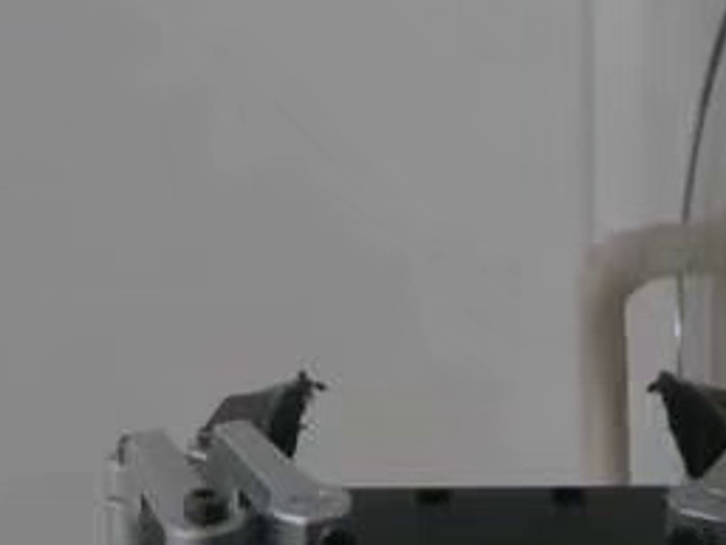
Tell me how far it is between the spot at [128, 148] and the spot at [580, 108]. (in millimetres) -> 287 millimetres
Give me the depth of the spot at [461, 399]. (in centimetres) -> 60.2 centimetres
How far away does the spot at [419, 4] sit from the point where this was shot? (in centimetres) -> 57.8 centimetres
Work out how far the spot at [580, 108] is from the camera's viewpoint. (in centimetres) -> 58.3 centimetres
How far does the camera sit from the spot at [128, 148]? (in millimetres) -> 588 millimetres
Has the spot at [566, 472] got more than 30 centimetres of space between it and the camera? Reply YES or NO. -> YES
